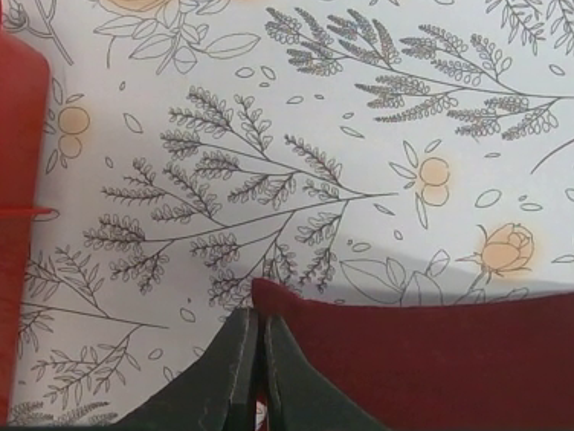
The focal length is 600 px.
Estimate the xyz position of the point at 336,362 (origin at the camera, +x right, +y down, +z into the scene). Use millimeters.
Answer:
(19, 56, 226)

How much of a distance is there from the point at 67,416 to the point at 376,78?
179 mm

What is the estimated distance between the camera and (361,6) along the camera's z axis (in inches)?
8.72

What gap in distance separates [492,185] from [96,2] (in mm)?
163

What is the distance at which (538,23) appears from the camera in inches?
8.51

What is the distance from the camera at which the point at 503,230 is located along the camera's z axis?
0.22 meters

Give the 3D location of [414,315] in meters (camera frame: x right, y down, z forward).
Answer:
(0.047, 0.037, 0.222)

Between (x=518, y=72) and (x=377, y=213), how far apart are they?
0.07 metres

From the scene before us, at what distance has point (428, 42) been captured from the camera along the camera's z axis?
0.22 meters

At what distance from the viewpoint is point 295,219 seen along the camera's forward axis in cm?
22.5

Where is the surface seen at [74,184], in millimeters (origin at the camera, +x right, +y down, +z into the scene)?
(-84, -12, 232)

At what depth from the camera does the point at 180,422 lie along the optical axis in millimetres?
78

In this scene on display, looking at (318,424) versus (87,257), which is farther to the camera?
(87,257)

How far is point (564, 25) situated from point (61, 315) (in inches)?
8.47

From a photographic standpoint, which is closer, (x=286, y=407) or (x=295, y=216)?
(x=286, y=407)

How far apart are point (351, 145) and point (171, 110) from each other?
0.07m

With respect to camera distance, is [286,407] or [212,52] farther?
[212,52]

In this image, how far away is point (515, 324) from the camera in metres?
0.22

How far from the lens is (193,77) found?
227 mm

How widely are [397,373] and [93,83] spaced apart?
0.16 metres

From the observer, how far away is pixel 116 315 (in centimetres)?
23.2
